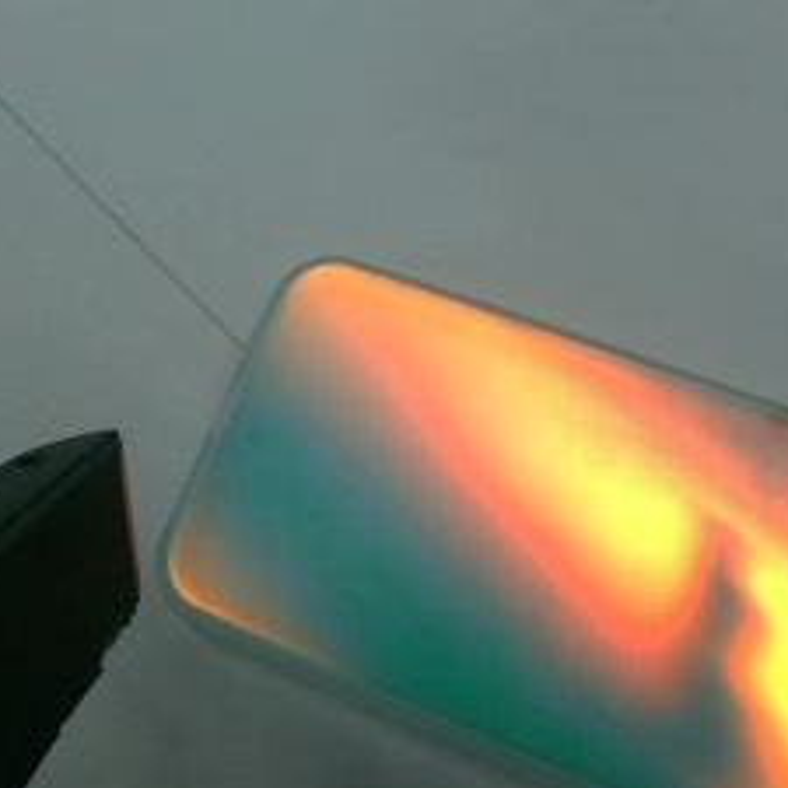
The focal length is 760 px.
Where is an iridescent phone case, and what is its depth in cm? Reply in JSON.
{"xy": [509, 527], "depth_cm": 14.2}
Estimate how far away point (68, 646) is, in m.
0.077
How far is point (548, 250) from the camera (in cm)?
15.8
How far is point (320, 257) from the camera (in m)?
0.162
